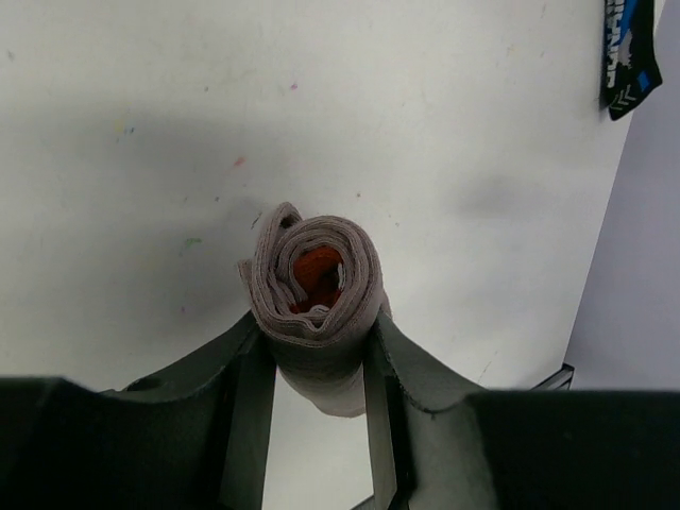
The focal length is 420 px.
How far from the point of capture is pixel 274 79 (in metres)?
0.175

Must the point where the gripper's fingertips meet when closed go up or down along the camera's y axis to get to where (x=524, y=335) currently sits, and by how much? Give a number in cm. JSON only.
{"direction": "down", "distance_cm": 6.5}

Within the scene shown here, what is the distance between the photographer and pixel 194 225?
17.0cm

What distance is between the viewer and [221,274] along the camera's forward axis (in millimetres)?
184

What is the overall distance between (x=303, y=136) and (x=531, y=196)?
0.252m

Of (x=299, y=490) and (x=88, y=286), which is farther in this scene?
(x=299, y=490)

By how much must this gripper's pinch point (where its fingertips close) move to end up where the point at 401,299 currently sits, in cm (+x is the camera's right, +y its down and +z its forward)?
(4.8, 1.0, 12.8)

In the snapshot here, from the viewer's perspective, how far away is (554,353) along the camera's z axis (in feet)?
1.745

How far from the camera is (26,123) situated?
0.125m

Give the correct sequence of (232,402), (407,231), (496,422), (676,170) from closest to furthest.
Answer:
(496,422) → (232,402) → (407,231) → (676,170)

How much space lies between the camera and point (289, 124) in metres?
0.186

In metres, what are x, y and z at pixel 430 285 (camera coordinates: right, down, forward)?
(0.066, 0.020, 0.296)

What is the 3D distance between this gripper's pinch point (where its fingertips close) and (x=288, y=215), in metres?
0.037

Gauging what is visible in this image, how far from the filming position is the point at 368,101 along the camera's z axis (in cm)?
21.2

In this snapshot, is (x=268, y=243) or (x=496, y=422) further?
(x=268, y=243)

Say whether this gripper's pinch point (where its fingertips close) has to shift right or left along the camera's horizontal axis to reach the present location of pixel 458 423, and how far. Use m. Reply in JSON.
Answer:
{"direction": "right", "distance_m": 0.018}

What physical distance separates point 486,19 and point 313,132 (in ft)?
0.489

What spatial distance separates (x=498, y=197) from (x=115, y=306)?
27.7 cm

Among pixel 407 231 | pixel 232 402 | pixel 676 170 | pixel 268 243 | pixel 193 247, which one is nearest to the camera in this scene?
pixel 232 402

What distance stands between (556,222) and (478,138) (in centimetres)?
18.4

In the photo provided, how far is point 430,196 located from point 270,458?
0.186 m

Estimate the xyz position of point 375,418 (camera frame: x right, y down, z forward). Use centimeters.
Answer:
(0.9, 4.1, 10.6)

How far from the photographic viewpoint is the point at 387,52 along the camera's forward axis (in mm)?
211

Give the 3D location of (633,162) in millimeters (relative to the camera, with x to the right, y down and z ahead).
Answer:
(368, -119, 512)

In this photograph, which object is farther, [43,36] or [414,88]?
[414,88]

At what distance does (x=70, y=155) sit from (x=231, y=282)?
0.080 meters

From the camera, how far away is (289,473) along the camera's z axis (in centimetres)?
25.2
